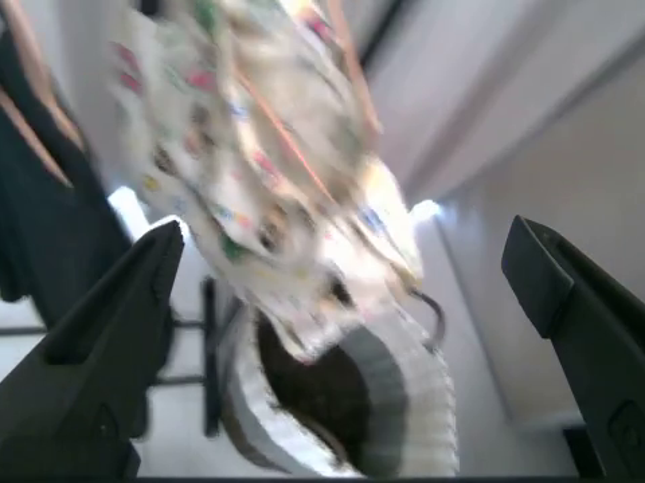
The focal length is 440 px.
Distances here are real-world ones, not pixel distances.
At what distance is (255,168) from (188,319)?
890 millimetres

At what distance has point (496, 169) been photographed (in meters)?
1.427

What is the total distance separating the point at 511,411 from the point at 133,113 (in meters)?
1.406

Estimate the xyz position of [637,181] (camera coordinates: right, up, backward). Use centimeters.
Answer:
(75.9, 14.5, -105.9)

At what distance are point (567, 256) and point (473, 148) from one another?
4.356 ft

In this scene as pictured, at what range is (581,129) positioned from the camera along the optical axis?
118.0 cm

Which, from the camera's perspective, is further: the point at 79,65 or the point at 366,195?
the point at 79,65

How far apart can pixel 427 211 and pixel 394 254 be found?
1.394 m

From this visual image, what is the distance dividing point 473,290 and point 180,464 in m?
1.067

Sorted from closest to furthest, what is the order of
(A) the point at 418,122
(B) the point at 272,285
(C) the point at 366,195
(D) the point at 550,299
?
(D) the point at 550,299
(C) the point at 366,195
(B) the point at 272,285
(A) the point at 418,122

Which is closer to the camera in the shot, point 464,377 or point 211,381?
point 211,381

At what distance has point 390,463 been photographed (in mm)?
894

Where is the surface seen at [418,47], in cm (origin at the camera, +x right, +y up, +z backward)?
(20.8, 42.3, -94.8)

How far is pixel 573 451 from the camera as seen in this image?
4.789 feet

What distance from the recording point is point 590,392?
0.445 ft

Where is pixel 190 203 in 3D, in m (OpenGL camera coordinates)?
(-0.158, 0.046, -0.515)

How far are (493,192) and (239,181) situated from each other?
1224mm

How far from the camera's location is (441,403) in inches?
33.26

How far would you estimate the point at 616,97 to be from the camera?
109.8 cm

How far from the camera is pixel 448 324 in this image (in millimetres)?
1469

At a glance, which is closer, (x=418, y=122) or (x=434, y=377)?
(x=434, y=377)

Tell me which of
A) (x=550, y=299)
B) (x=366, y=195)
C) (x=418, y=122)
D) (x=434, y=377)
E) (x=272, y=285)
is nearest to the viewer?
(x=550, y=299)

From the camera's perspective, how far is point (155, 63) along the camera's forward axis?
413 mm
